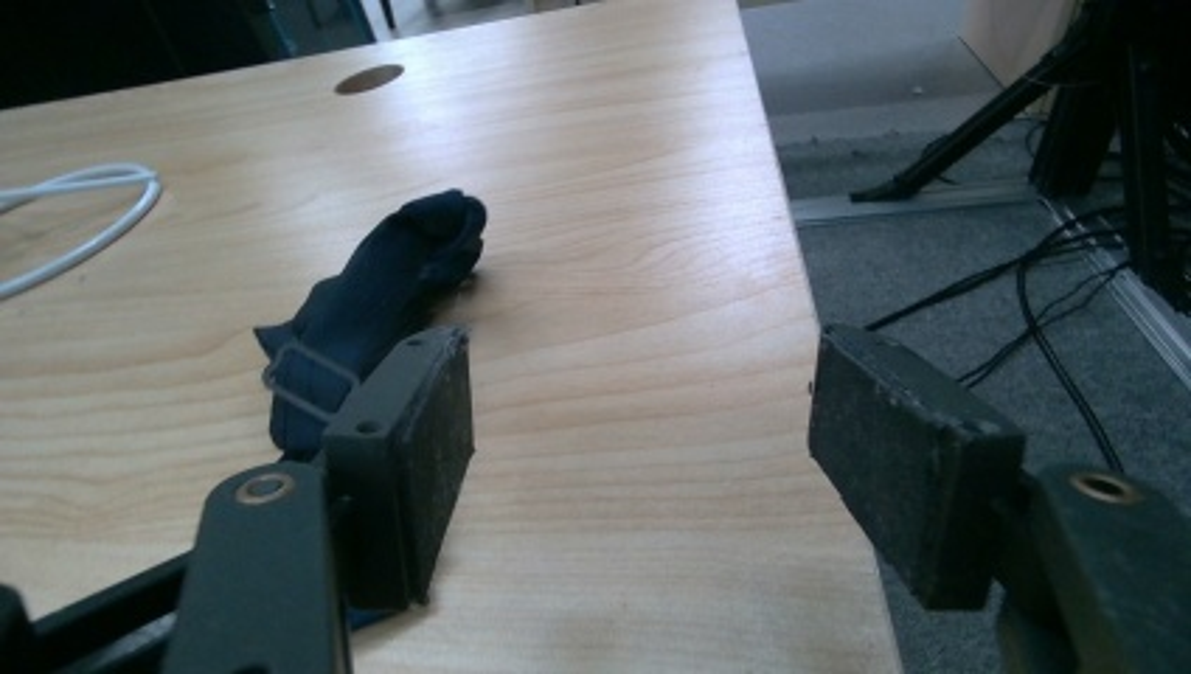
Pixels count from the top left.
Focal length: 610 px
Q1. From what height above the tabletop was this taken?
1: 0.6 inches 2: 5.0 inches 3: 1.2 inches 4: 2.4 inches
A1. 2: 5.0 inches

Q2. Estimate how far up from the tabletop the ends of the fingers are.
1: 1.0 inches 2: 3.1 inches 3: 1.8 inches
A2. 3: 1.8 inches

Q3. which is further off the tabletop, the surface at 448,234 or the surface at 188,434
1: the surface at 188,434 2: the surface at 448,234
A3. 2: the surface at 448,234

